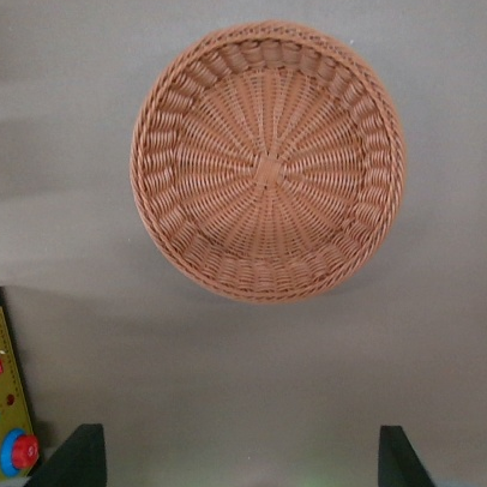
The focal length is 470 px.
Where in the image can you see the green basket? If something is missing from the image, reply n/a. n/a
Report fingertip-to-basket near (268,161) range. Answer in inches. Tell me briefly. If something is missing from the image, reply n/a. It's 16.4 inches.
